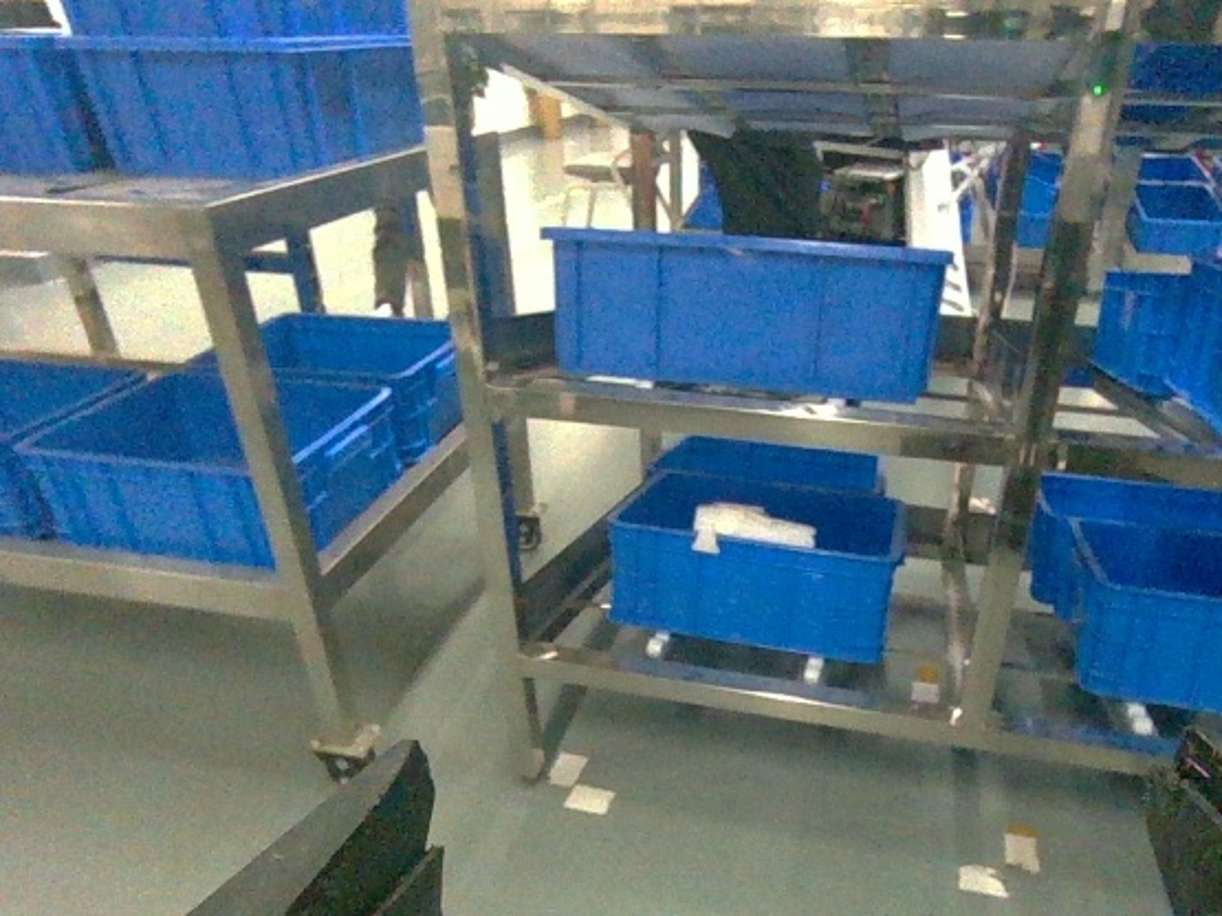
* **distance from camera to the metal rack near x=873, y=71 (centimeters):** 97
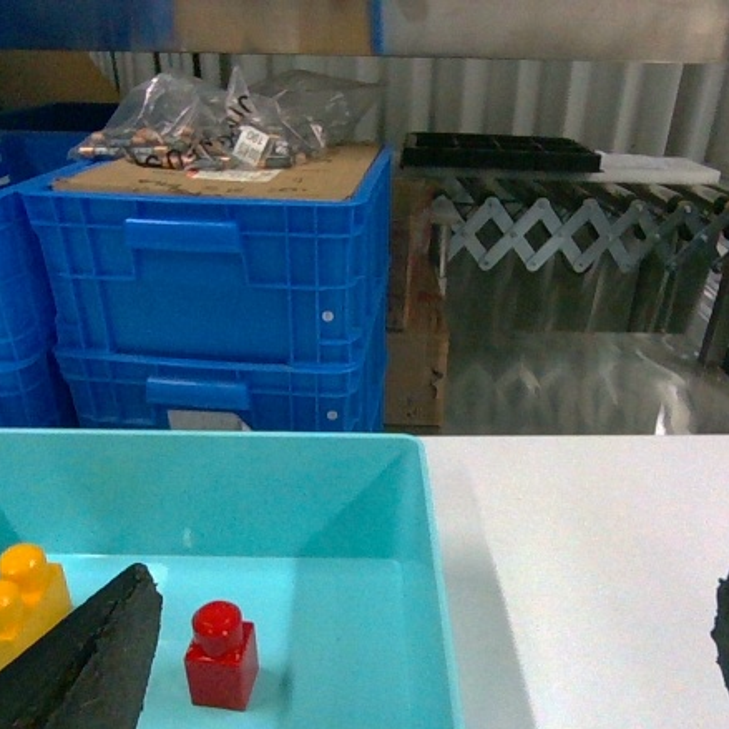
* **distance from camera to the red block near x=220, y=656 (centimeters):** 35
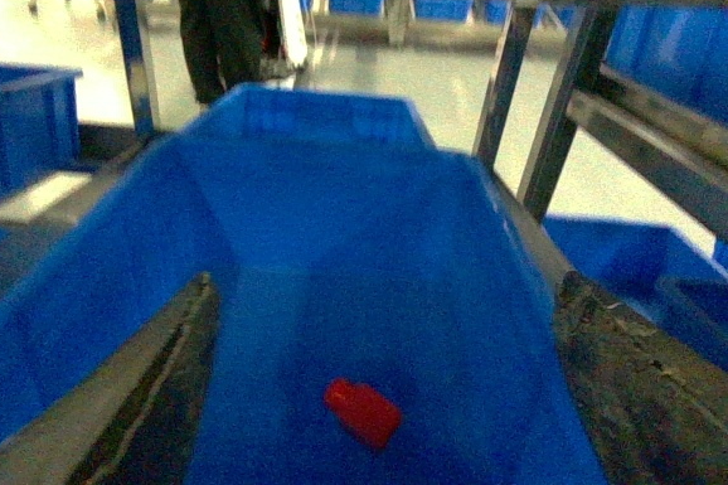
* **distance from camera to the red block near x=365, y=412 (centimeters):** 41
